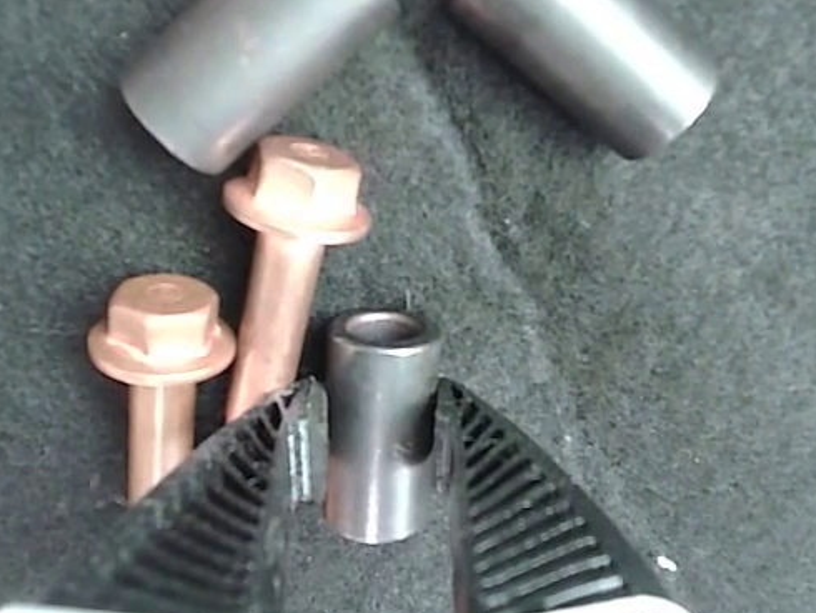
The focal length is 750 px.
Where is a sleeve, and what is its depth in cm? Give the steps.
Position in the image: (385, 438)
Edges: (373, 544), (386, 311)
Apparent size = √((386 - 373)² + (544 - 311)²) = 233 px
Actual size ≈ 3.9 cm
Depth = focal length · actual size / apparent size = 750 · 3.9 / 233 = 12.6 cm
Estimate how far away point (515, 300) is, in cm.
13.3
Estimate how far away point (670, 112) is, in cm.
10.9
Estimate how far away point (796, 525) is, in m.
0.15
